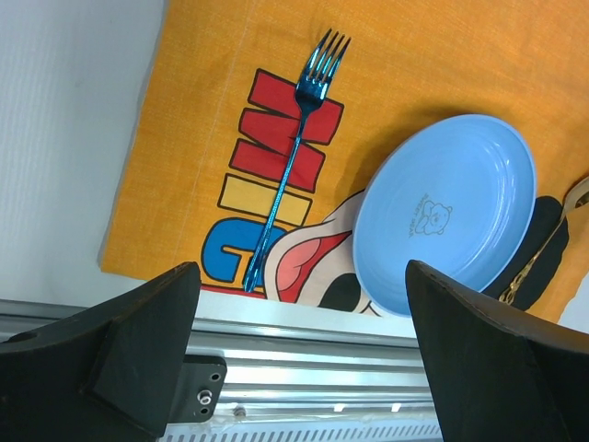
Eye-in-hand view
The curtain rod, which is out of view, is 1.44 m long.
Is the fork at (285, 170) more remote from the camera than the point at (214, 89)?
yes

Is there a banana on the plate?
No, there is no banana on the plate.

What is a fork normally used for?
Eating food

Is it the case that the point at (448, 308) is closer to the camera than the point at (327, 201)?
yes

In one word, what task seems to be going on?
Table-setting

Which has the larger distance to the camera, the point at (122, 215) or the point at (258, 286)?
the point at (258, 286)

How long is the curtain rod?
The curtain rod is 1.44 m long.

